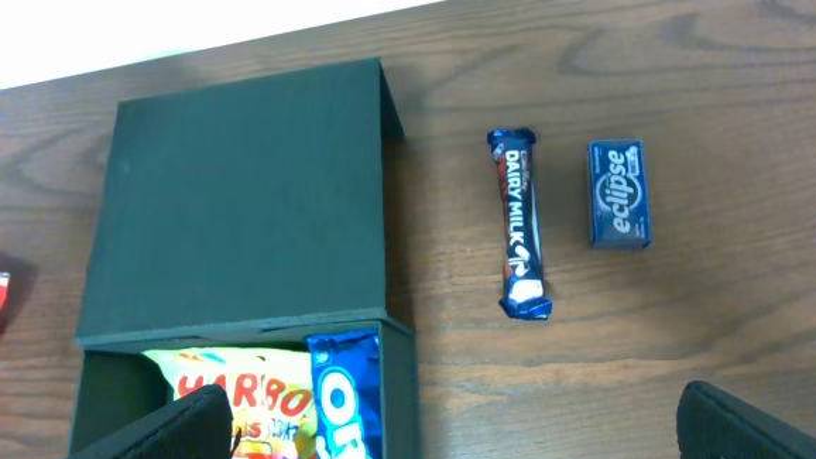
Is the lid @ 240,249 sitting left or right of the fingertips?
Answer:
Pretty sure it's left.
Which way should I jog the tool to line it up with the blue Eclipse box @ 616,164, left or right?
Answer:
Looks like right.
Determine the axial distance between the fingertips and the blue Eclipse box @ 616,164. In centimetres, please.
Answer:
25.2cm more.
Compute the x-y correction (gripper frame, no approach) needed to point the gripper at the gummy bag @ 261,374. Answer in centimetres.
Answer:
Move 12.8cm to the left and 13.4cm down.
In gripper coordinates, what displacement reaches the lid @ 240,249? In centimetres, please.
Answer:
Move the gripper 13.1cm to the left, 4.6cm down and 18.7cm forward.
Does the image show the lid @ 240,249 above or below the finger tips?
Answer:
In the image, the lid @ 240,249 is above the finger tips.
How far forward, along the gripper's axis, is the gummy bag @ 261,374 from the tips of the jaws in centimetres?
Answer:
I'd say 17.5cm.
